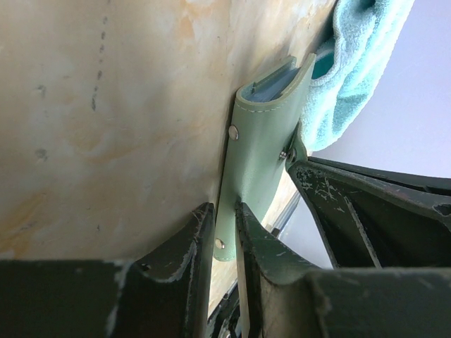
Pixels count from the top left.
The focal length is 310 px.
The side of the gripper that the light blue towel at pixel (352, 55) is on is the right.
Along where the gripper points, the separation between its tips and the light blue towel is twelve centimetres.
